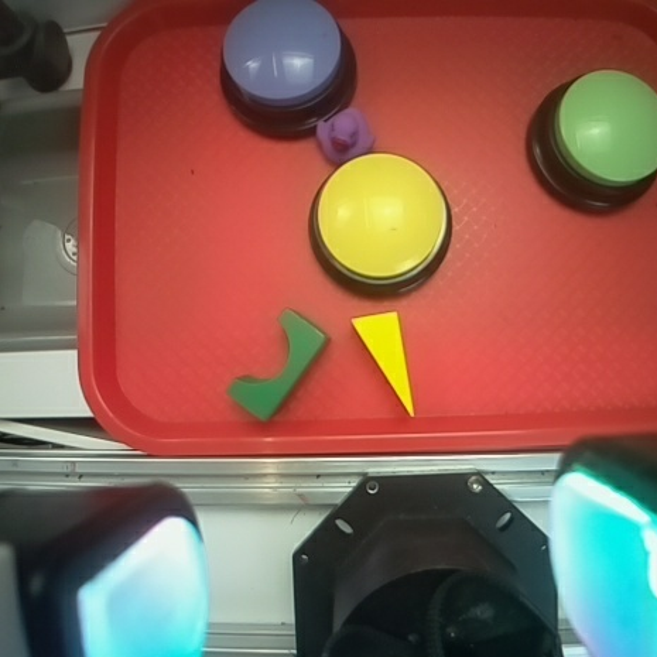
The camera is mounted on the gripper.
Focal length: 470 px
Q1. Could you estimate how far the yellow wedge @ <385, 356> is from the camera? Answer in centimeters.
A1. Approximately 26.2 cm

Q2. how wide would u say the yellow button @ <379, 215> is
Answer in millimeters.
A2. Approximately 79 mm

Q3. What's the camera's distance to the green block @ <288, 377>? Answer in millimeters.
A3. Approximately 263 mm

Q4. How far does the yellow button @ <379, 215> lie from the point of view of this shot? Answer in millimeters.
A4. Approximately 260 mm

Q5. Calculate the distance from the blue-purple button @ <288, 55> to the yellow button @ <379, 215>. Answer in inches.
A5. Approximately 4.3 in

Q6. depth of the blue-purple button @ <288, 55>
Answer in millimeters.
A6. Approximately 261 mm

